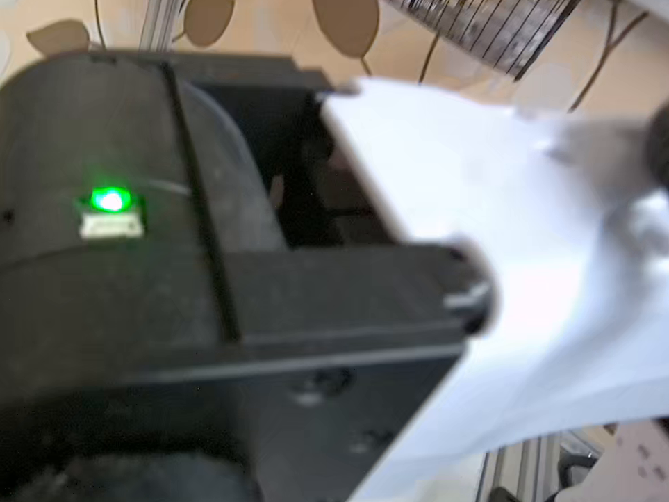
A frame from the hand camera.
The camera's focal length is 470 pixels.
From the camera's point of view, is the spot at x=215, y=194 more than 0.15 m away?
No.
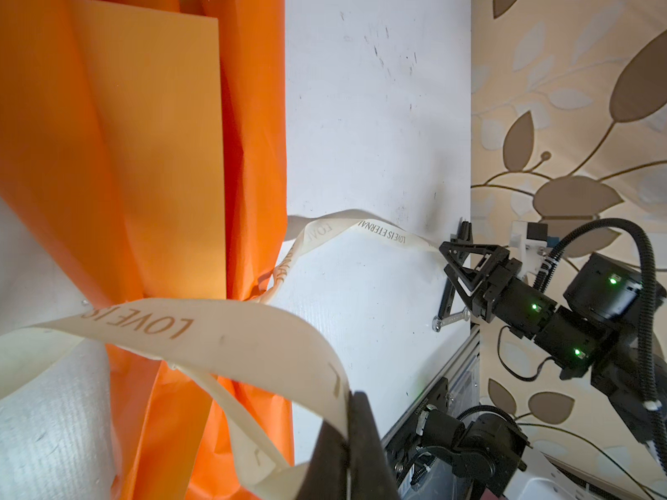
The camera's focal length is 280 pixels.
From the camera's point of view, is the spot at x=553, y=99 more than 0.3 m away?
Yes.
